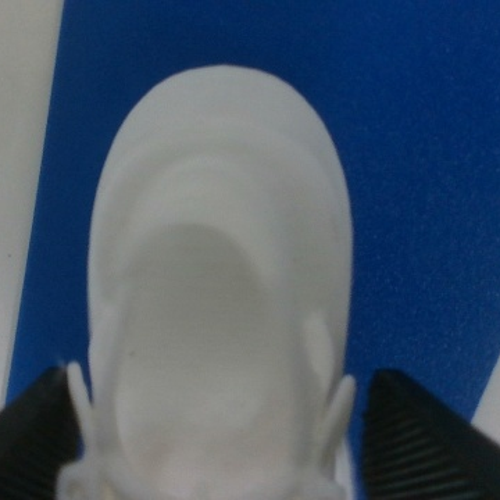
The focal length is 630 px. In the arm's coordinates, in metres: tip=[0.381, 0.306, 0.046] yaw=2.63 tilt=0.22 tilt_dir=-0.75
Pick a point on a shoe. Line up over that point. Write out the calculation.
Shoe: at (217, 278)
Going straight down, the gripper lands at: (233, 366)
Error right in the picture ≈ -0.006 m
Error up in the picture ≈ 0.019 m
Picture right, in the arm's axes = (cos(yaw), sin(yaw)) = (cos(2.63), sin(2.63)) = (-0.872, 0.490)
Picture up, in the arm's axes = (-sin(yaw), cos(yaw)) = (-0.490, -0.872)
Move = error right × picture right + error up × picture up = -0.006 × (-0.872, 0.490) + 0.019 × (-0.490, -0.872) = (-0.004, -0.020) m
Goal = tip + move = (0.381, 0.306) + (-0.004, -0.020) = (0.377, 0.286) m
Length of the move = √((-0.004)² + (-0.020)²) = 0.02040 m
Lined up before moving (within 0.02 m)? 0.02040 ≥ 0.02, so no
